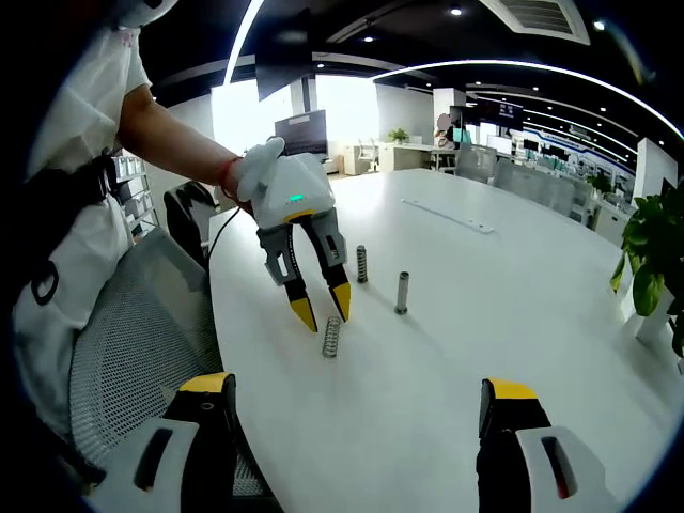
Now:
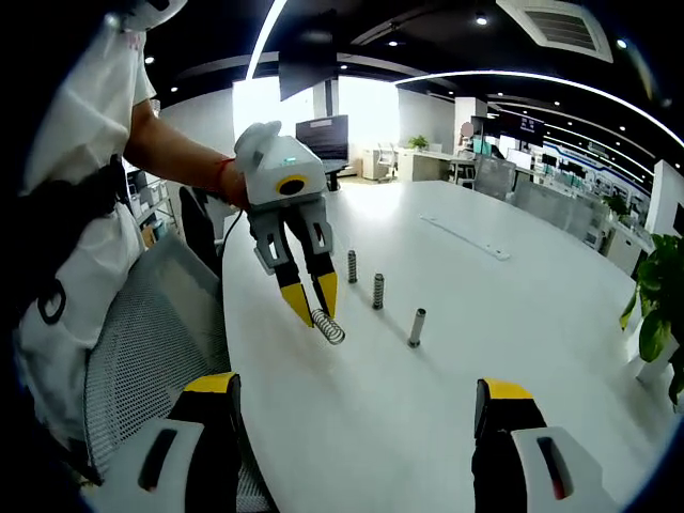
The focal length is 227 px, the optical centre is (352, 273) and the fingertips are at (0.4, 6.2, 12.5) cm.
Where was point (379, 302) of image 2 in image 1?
[364, 275]
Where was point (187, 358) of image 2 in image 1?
[177, 352]
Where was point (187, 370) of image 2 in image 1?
[177, 363]
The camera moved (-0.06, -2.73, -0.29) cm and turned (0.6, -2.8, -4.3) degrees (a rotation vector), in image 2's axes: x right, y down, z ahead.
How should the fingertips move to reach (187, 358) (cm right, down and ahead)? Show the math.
Match in image 1: (177, 352)
Lens distortion: too large to triangulate
Estimated depth ≈ 22.3 cm
Right of the camera ≈ -21.4 cm
Down from the camera ≈ 11.1 cm
Offset = (right, down, depth) - fingertips = (-21.4, 11.1, 22.3) - (0.4, 6.2, 12.5) = (-21.8, 4.9, 9.8) cm
Between the fingers? no
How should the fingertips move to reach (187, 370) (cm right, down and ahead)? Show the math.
Match in image 1: (177, 363)
Lens distortion: too large to triangulate
Estimated depth ≈ 20.8 cm
Right of the camera ≈ -20.4 cm
Down from the camera ≈ 12.0 cm
Offset = (right, down, depth) - fingertips = (-20.4, 12.0, 20.8) - (0.4, 6.2, 12.5) = (-20.8, 5.8, 8.3) cm
Between the fingers? no
